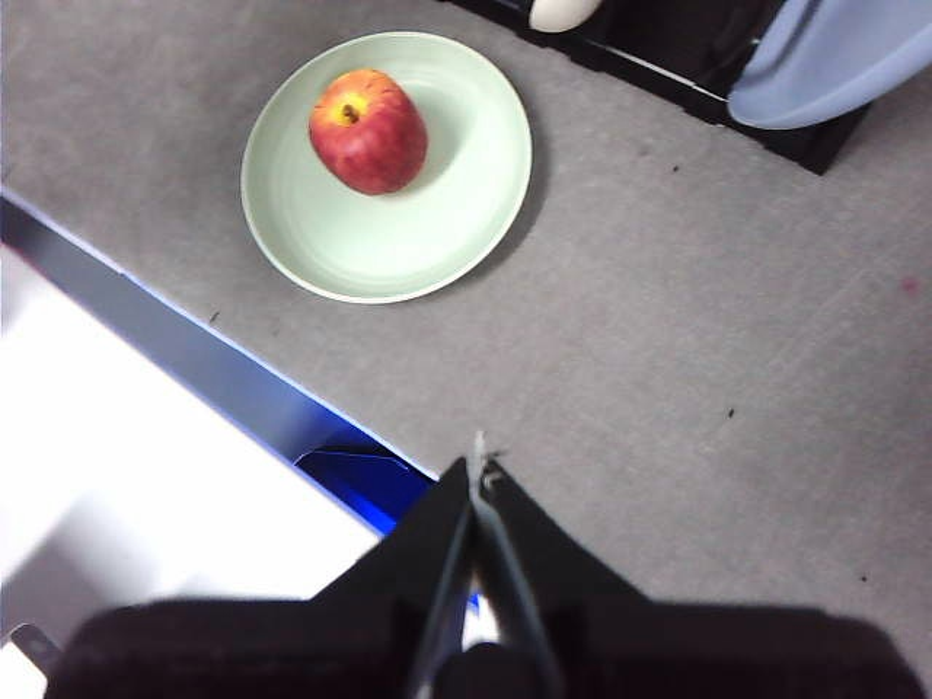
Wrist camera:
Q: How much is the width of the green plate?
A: 20.2 cm.
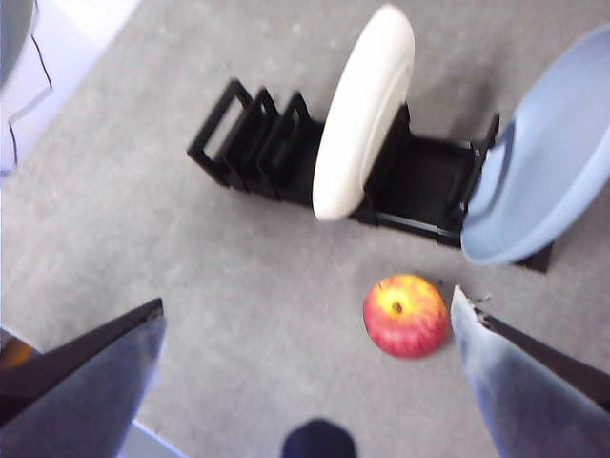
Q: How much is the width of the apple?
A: 6.9 cm.
